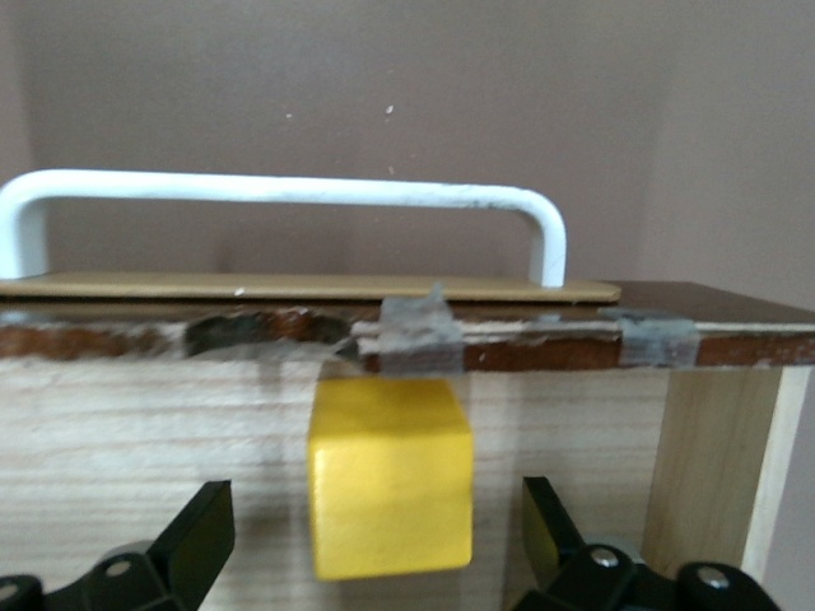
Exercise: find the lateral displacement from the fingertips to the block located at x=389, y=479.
0.5 cm to the right to line up with the block located at x=389, y=479.
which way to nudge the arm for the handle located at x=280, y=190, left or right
Left, judging by the image.
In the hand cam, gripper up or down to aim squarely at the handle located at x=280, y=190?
The answer is up.
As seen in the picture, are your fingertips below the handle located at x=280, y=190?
Yes.
